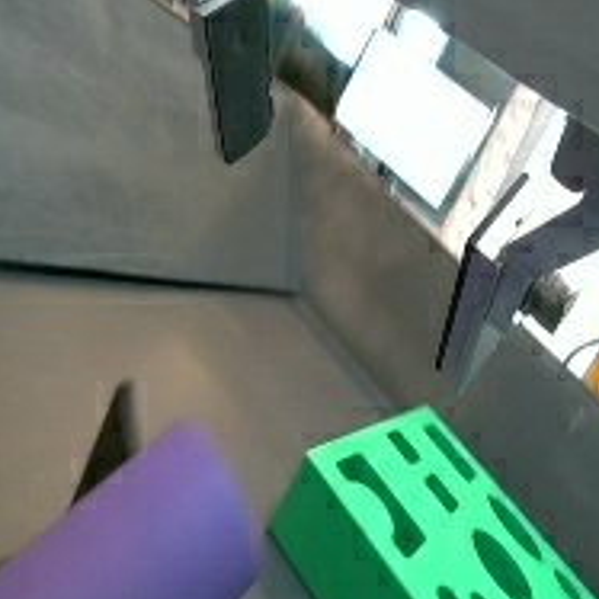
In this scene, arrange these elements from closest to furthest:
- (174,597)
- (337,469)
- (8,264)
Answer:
(174,597) < (337,469) < (8,264)

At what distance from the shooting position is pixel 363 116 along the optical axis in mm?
2621

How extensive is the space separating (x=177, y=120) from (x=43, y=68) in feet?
0.448

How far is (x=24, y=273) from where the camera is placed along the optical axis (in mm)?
350

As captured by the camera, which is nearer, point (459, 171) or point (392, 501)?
point (392, 501)

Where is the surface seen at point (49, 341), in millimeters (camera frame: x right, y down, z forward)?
(-158, 20, 320)

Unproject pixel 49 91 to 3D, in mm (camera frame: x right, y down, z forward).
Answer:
(-185, -116, 380)

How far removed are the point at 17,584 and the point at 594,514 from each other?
0.519 metres

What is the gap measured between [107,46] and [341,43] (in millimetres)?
2473

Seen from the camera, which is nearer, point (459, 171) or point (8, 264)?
point (8, 264)

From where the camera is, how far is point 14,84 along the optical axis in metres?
0.357

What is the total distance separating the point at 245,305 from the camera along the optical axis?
528 millimetres

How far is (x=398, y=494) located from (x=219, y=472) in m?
0.211

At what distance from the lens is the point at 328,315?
2.070ft

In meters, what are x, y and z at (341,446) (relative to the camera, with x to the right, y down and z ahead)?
(0.028, 0.074, 0.331)

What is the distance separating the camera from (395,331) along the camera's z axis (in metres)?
0.591

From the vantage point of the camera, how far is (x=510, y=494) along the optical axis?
51.5 centimetres

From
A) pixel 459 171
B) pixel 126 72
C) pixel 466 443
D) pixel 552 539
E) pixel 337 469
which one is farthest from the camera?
pixel 459 171

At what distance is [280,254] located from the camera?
24.43 inches

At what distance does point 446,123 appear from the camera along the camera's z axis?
2398mm

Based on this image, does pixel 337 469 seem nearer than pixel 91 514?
No

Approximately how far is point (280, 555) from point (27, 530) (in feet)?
0.473

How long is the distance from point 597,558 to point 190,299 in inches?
17.32
